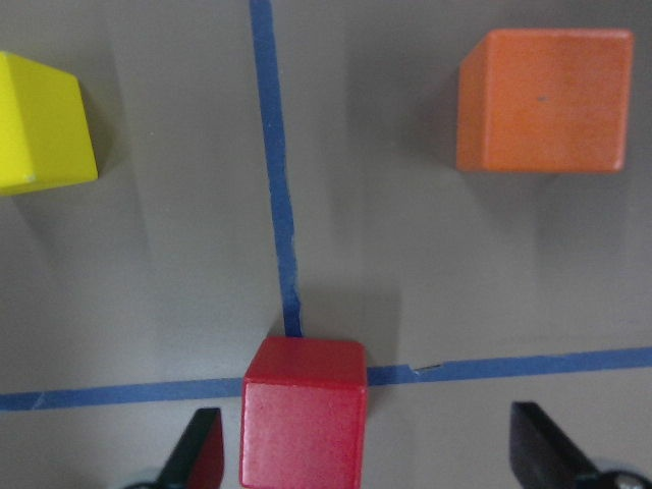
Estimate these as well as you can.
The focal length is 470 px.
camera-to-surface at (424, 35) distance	8.2 inches
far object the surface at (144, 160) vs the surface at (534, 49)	the surface at (144, 160)
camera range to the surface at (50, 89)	7.6 inches
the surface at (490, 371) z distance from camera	9.0 inches
